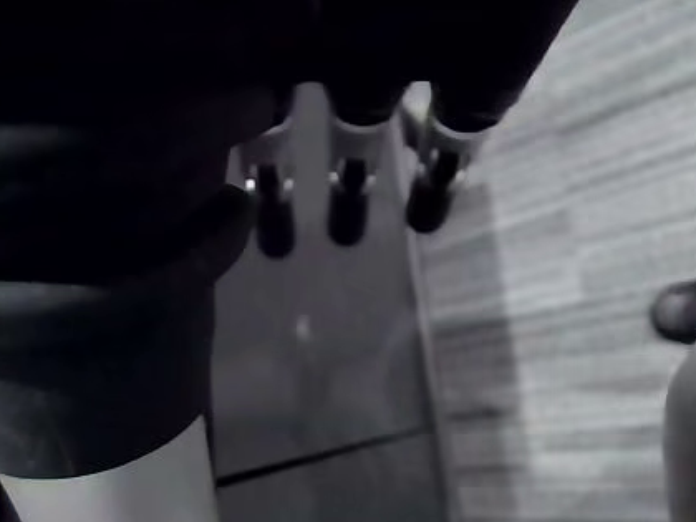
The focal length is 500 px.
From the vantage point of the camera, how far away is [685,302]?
1.646ft

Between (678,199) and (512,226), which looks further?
(512,226)

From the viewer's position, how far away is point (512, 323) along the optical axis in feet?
1.99

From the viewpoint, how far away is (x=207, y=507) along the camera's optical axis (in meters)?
0.07

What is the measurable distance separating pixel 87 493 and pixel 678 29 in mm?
676

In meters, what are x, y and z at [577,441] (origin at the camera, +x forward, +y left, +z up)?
(0.545, -0.264, -0.206)

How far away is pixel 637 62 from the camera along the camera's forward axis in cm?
56.5

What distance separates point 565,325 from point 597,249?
0.304ft

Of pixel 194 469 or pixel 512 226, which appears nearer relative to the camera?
pixel 194 469

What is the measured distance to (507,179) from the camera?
2.077 feet

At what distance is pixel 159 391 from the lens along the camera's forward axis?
0.190 feet

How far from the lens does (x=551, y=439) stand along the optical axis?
562mm

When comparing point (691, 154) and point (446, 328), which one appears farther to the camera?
point (446, 328)

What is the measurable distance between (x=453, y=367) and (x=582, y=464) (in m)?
0.19

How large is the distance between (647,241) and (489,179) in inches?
7.81

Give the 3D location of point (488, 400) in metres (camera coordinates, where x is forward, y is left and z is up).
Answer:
(0.615, -0.179, -0.177)

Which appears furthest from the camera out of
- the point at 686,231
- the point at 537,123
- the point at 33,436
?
the point at 537,123

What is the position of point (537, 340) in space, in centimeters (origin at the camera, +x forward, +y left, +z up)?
(58.7, -22.9, -9.5)

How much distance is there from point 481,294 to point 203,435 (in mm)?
599

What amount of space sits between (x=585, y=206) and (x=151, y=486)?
0.60 m

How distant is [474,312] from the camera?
640 mm

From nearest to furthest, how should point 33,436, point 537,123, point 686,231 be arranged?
point 33,436 < point 686,231 < point 537,123

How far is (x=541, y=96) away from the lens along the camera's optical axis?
2.035 ft
